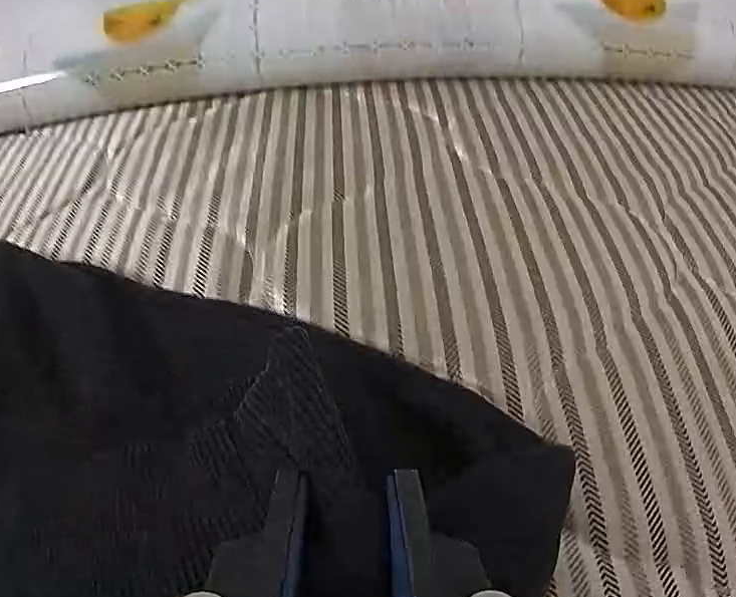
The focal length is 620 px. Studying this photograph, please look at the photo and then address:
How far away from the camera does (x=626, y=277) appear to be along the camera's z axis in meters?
0.193

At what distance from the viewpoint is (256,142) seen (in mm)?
253

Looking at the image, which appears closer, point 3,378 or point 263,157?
point 3,378

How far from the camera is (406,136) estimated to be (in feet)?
0.826

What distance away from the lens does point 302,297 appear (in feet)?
0.634

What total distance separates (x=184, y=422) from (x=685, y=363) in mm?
141

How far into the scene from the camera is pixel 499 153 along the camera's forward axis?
0.241m

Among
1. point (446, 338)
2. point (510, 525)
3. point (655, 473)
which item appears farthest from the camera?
point (446, 338)

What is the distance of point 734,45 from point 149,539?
31.6 cm

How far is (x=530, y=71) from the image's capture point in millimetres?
272

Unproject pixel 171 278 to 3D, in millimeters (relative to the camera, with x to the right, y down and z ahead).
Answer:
(-65, -7, 202)

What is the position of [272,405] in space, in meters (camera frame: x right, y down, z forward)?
(-0.021, 0.024, 0.137)

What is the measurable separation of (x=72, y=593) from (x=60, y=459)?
0.112 feet

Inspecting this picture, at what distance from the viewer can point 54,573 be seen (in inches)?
4.71

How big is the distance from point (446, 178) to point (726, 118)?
0.509 ft

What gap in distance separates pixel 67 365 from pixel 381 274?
0.325ft

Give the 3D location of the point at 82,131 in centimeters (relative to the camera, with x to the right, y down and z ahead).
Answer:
(-13.6, -8.2, 27.3)

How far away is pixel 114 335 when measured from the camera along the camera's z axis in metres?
0.159

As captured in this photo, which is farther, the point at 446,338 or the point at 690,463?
the point at 446,338

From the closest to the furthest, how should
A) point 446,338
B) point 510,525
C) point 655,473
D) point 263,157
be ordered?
1. point 510,525
2. point 655,473
3. point 446,338
4. point 263,157

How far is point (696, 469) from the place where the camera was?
14.5 cm

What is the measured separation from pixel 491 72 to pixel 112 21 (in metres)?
0.182

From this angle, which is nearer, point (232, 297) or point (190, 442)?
point (190, 442)
